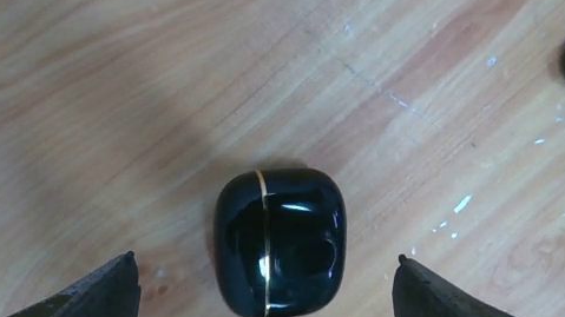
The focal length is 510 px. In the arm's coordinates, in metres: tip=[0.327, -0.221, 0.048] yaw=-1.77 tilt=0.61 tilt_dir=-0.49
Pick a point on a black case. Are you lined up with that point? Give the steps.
Black case: at (280, 243)
Going straight down, the gripper lands at: (259, 251)
Gap right in the picture ≈ 0.006 m
Gap up in the picture ≈ 0.003 m
Picture right, in the arm's axes = (cos(yaw), sin(yaw)) = (cos(-1.77), sin(-1.77)) = (-0.198, -0.980)
Picture up, in the arm's axes = (-sin(yaw), cos(yaw)) = (0.980, -0.198)
Move = gap right × picture right + gap up × picture up = 0.006 × (-0.198, -0.980) + 0.003 × (0.980, -0.198) = (0.002, -0.006) m
Goal = tip + move = (0.327, -0.221) + (0.002, -0.006) = (0.329, -0.227) m
Distance to move = √(0.002² + (-0.006)²) = 0.006 m
Lined up (within 0.02 m)? 0.006 < 0.02, so yes
